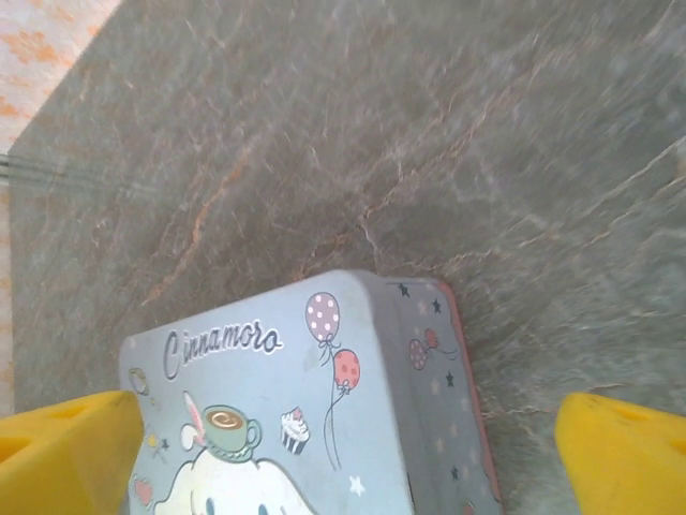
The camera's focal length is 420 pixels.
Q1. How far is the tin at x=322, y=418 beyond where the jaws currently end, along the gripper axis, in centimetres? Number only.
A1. 3.6

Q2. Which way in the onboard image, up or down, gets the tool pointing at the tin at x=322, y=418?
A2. down

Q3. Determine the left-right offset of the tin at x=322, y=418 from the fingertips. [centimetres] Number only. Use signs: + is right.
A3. -0.9

